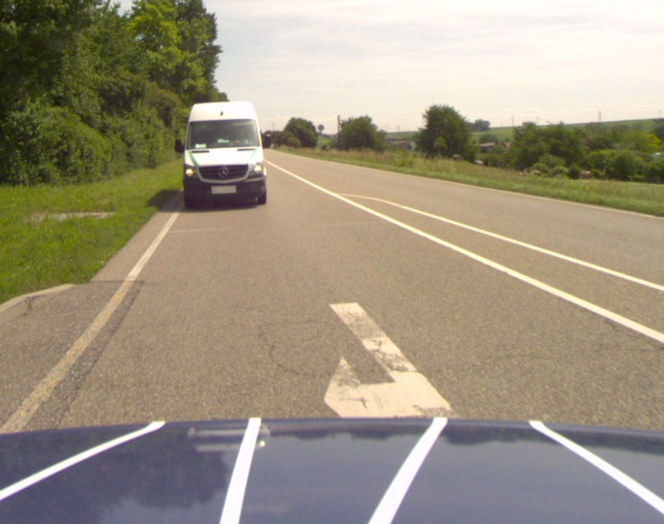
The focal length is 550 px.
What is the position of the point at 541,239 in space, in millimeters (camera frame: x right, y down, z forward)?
(3221, -431, 9324)

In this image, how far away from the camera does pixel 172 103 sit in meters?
37.9

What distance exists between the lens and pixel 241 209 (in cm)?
1279

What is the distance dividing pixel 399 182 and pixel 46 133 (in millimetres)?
12204

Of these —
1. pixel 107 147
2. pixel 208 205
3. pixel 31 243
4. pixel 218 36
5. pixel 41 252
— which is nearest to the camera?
pixel 41 252

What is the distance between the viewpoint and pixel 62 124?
15.5 m

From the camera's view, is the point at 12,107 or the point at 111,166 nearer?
the point at 12,107

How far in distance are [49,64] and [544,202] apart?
594 inches

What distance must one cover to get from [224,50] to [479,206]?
2409 inches

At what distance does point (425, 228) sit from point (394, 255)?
100 inches

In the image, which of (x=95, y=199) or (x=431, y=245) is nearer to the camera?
(x=431, y=245)

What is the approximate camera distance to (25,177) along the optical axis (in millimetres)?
14304

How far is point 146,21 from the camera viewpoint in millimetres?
48523

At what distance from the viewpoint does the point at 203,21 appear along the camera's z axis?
52639 millimetres

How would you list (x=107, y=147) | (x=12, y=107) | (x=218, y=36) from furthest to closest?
(x=218, y=36) > (x=107, y=147) > (x=12, y=107)

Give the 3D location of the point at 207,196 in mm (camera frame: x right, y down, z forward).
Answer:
(-2781, -1414, 11820)

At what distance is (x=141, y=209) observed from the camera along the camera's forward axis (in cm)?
1265

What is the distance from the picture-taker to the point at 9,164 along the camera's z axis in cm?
1442

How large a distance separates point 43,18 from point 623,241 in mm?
15040

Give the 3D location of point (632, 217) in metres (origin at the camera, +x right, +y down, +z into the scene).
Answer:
(5.98, -1.01, 12.16)

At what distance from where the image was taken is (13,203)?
40.8 ft

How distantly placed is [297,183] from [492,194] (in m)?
6.65

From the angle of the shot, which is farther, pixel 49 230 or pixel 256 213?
pixel 256 213
